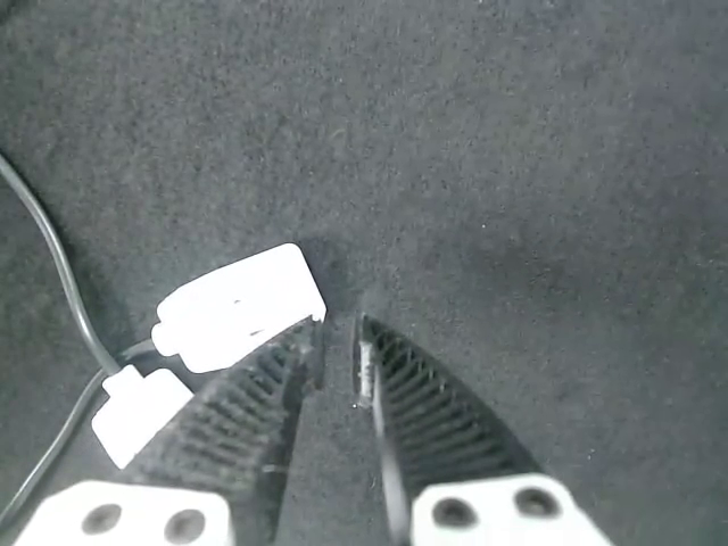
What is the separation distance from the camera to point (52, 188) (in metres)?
0.18

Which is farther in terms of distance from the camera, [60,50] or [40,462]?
[40,462]

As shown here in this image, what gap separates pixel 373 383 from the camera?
4.50 inches

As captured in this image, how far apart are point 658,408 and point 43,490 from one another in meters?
0.24

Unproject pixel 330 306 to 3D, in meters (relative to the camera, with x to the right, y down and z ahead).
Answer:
(-0.010, 0.015, 0.186)

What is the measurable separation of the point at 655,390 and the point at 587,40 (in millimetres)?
128

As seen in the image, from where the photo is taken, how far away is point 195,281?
182 millimetres

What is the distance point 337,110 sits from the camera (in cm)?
17.2

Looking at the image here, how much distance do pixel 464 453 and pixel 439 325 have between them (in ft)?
0.33

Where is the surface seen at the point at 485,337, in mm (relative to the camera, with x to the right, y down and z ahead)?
(47, 26, 189)

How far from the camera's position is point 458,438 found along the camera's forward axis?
92mm

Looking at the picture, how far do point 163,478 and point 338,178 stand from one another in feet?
0.38

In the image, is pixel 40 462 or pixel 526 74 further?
pixel 40 462

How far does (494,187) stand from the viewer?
17.7cm

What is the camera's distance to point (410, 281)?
18.4 centimetres

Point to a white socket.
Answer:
(239, 306)

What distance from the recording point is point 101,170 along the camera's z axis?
0.17m

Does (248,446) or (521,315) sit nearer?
(248,446)
